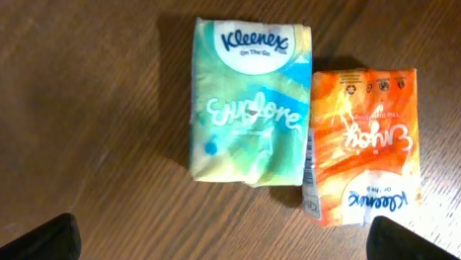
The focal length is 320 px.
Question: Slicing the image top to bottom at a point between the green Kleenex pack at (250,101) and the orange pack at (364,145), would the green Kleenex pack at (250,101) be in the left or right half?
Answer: Left.

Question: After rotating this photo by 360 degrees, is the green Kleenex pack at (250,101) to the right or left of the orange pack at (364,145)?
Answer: Left.

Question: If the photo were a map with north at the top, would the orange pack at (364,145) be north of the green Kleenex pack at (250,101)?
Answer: No.

